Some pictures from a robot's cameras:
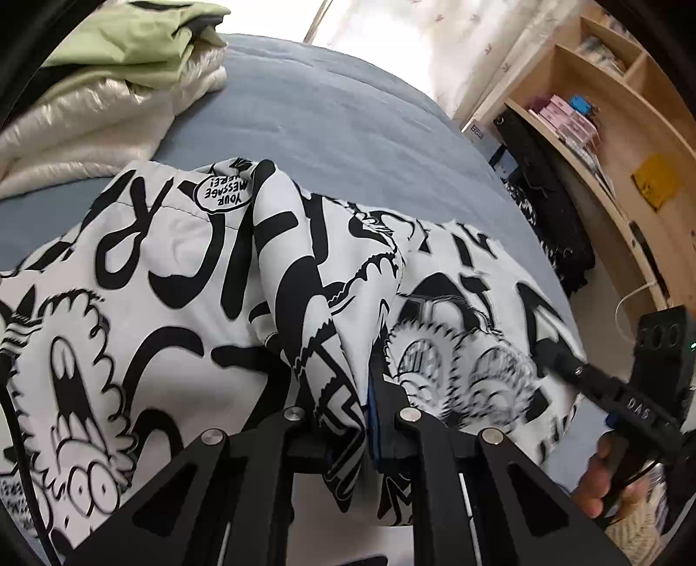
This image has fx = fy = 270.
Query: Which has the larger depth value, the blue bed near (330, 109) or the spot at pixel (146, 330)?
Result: The blue bed near (330, 109).
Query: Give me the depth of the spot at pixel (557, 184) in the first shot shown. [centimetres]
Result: ~68.1 centimetres.
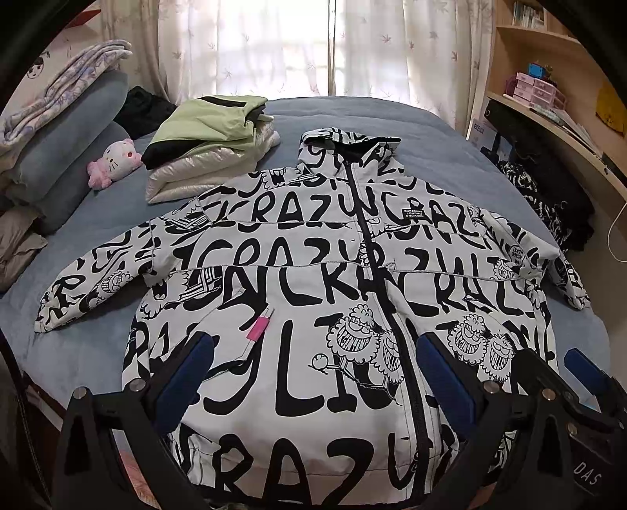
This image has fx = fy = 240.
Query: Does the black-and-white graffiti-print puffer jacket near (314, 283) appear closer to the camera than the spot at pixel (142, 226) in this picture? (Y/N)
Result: Y.
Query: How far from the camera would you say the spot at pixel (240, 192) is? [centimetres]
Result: ~46.8 centimetres.
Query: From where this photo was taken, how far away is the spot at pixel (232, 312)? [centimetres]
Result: ~28.6 centimetres.
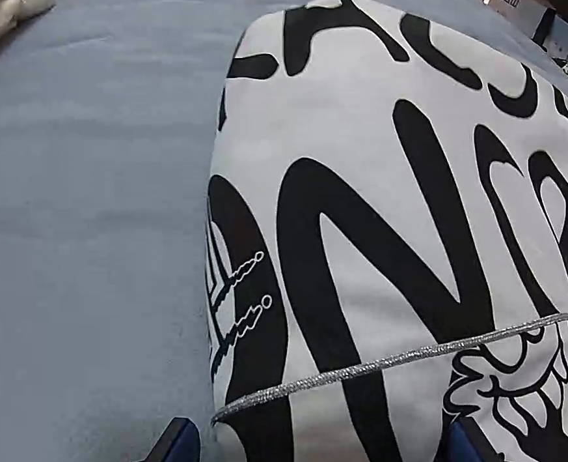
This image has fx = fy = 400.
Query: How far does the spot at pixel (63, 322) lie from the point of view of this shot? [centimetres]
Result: ~14.7 centimetres.
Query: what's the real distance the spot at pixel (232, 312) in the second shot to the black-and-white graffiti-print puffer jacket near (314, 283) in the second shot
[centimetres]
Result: ~11.2 centimetres.
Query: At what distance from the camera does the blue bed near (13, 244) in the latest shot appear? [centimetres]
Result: ~16.7 centimetres.
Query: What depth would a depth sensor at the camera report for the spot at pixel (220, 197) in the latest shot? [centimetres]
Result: ~13.0 centimetres.
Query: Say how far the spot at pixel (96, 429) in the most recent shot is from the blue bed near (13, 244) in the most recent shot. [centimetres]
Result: ~10.4 centimetres.
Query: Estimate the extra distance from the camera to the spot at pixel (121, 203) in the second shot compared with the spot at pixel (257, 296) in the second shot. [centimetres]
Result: ~19.3 centimetres.
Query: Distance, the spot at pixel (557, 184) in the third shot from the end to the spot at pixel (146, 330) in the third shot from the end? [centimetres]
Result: ~112.5 centimetres.
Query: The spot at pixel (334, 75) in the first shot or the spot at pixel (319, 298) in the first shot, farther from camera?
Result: The spot at pixel (334, 75) in the first shot.
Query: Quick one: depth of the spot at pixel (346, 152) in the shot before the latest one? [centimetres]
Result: ~55.0 centimetres.
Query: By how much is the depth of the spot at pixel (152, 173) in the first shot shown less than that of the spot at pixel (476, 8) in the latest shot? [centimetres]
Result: 44.7 centimetres.
